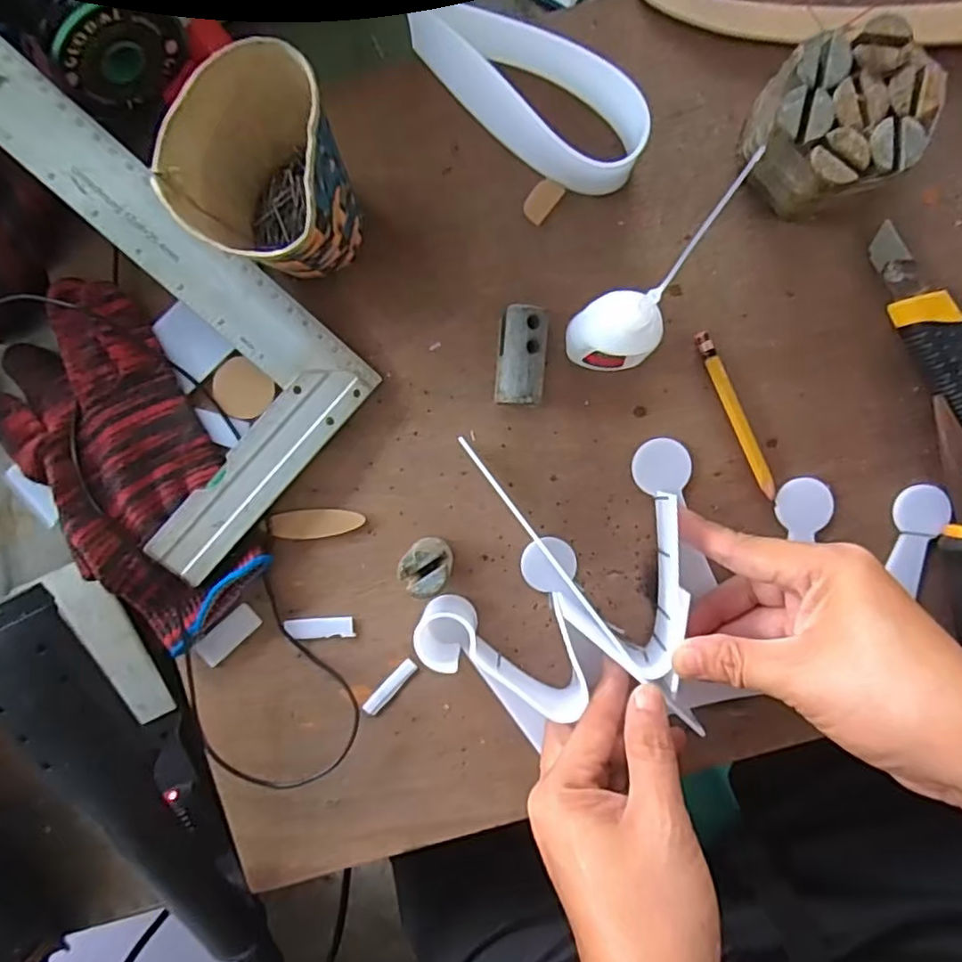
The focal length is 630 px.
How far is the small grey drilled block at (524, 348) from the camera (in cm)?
33.3
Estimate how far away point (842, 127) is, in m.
0.281
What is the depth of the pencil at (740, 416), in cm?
34.1
